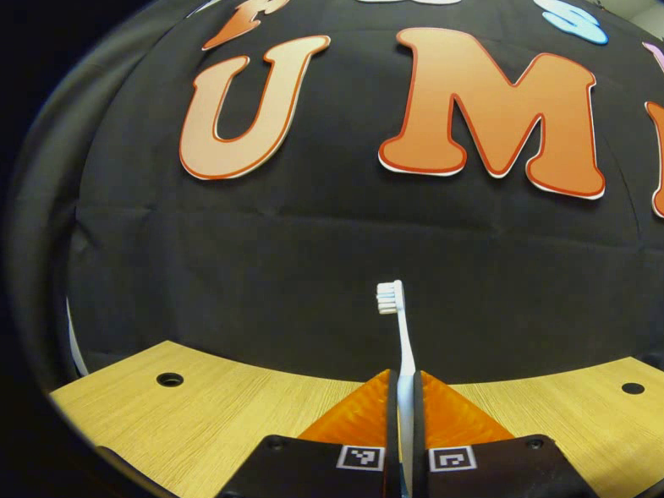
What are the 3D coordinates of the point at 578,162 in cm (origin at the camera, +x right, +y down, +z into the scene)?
(41.4, -18.3, 30.1)

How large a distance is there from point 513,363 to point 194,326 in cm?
63.5

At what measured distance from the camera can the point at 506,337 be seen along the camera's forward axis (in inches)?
15.03

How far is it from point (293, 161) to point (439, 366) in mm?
463

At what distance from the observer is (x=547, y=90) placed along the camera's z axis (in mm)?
294

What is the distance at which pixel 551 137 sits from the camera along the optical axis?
1.013 feet

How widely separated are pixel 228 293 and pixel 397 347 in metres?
0.315

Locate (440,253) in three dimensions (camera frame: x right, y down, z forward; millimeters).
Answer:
(161, 7, 382)

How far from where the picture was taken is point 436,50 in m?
0.328

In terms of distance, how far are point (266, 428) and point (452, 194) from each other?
48.9 centimetres

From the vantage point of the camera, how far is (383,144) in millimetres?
369

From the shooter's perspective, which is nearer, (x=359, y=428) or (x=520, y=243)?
(x=359, y=428)

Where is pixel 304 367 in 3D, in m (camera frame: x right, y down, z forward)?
(-0.062, 0.244, 0.457)

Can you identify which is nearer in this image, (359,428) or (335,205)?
(359,428)

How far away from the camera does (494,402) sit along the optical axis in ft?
1.083

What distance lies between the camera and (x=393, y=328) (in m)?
0.414

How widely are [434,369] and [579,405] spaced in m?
0.296

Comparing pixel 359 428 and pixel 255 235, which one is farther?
pixel 255 235

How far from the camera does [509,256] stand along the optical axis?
360mm

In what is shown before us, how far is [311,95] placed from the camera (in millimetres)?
387

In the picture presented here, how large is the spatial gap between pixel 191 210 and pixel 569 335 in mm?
769
